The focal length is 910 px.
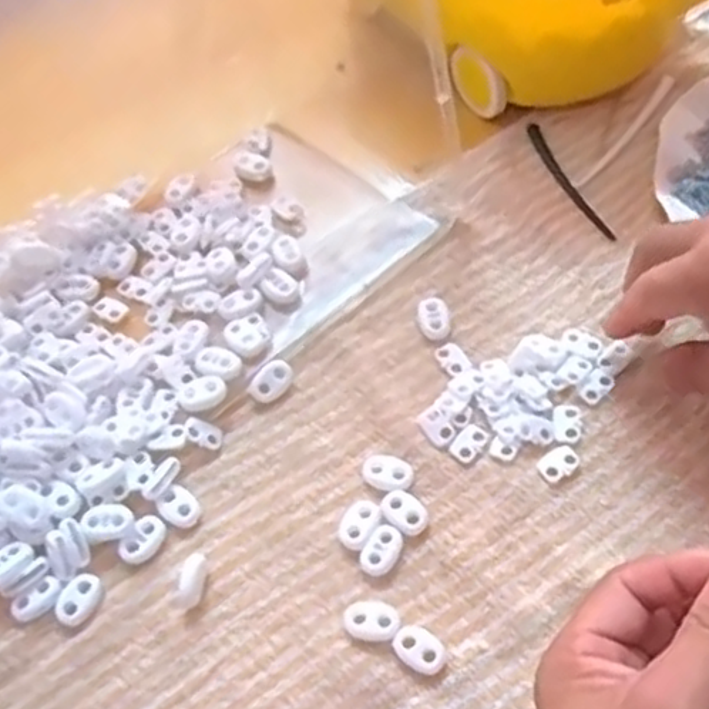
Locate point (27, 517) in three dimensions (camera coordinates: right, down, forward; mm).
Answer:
(-139, 70, 393)

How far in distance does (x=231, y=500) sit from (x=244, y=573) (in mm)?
35

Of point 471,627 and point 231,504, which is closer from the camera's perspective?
point 471,627

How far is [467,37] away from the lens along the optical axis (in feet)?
1.582

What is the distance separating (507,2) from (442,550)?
0.262 metres

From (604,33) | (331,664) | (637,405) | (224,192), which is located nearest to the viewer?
(331,664)

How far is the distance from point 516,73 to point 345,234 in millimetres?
124

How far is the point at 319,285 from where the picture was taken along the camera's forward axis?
46.0 centimetres

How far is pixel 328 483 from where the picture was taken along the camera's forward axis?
16.03 inches

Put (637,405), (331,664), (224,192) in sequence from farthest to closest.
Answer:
(224,192) → (637,405) → (331,664)

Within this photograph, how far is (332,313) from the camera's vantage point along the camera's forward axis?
44.9cm

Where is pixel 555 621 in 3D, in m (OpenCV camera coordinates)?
(0.082, 0.109, 0.362)

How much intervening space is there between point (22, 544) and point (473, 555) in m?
0.194

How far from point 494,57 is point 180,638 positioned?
1.073ft

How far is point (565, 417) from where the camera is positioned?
40.8 cm

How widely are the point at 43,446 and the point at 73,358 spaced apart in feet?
0.175

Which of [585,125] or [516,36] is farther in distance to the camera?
[585,125]

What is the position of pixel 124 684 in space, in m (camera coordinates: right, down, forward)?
(-0.093, 0.134, 0.367)

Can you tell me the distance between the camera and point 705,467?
0.391 meters

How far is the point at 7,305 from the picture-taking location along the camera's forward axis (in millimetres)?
462

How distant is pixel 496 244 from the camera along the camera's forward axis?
0.465 m

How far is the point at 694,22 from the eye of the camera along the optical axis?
21.22 inches
